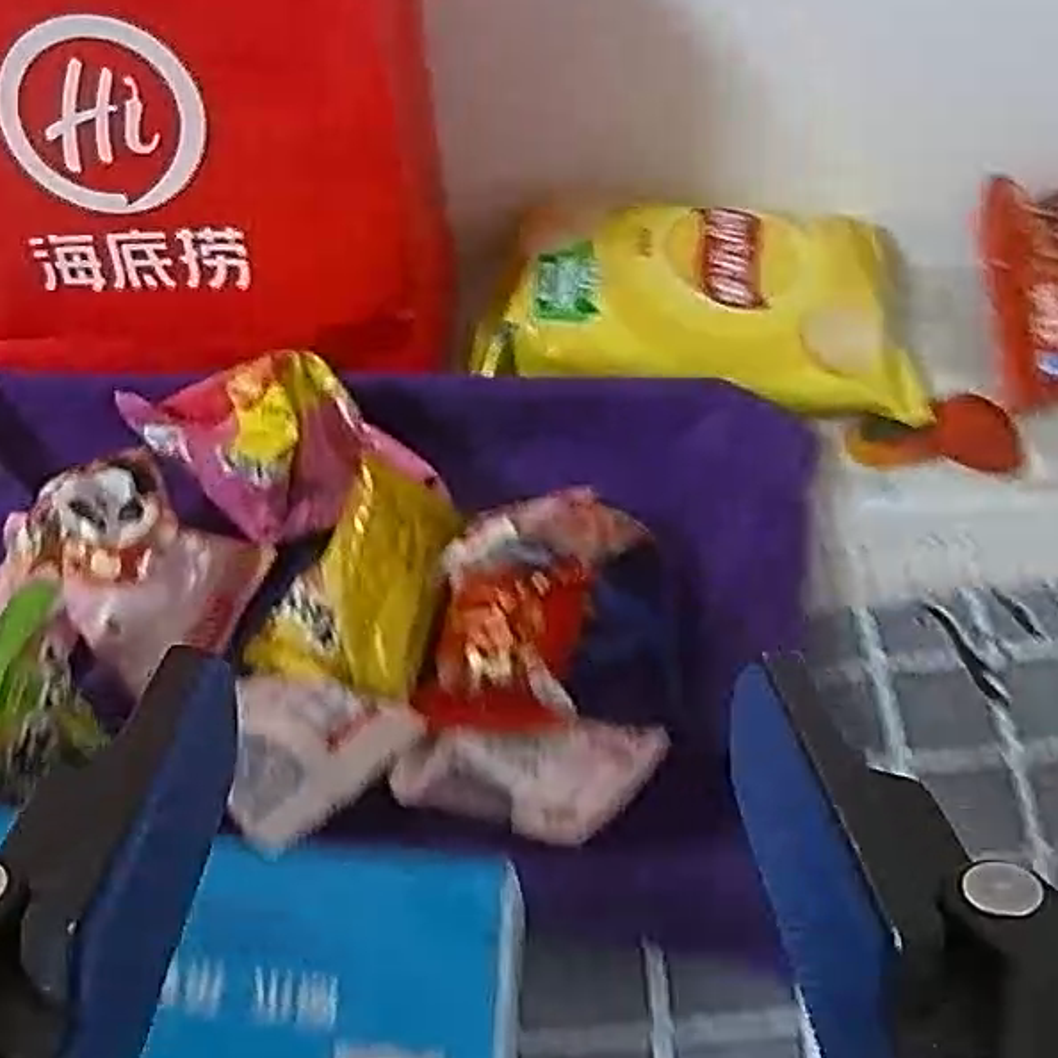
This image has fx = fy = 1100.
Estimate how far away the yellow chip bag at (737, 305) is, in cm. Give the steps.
True span ≈ 16.4 cm
Opposite edges: (516, 281), (891, 322)
Span in pixels = √((891 − 516)² + (322 − 281)²) = 377 px
Depth = focal length × true span / span in pixels = 1100 × 16.4 / 377 = 47.9 cm
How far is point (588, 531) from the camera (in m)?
0.369
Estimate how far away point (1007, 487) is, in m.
0.419
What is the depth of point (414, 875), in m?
0.254
